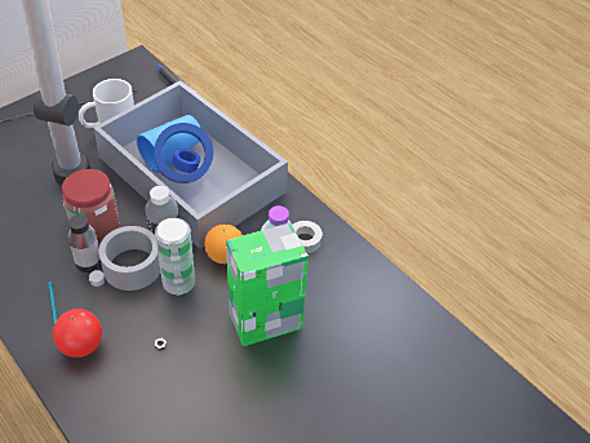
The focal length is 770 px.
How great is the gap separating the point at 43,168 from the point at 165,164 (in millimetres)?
258

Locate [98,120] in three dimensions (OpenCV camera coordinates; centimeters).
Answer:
(-37.5, -19.3, 145.2)

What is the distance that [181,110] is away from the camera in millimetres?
1506

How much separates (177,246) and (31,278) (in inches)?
11.21

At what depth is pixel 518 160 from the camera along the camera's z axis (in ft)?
7.973

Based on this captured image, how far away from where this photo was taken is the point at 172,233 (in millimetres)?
1135

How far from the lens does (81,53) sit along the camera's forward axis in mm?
1687

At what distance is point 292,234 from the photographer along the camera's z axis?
108.3cm

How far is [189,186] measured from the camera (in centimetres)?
138.1

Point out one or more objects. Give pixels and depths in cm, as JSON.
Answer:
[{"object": "bottle", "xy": [84, 244], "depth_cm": 119.5}, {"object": "mug", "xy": [109, 94], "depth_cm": 146.6}]

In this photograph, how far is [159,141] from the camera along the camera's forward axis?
52.11 inches

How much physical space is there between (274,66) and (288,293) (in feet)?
5.666

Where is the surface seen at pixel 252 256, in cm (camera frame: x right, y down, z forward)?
(-5.8, 4.8, 105.4)

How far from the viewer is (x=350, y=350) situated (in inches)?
46.08

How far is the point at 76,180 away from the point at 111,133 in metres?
0.198
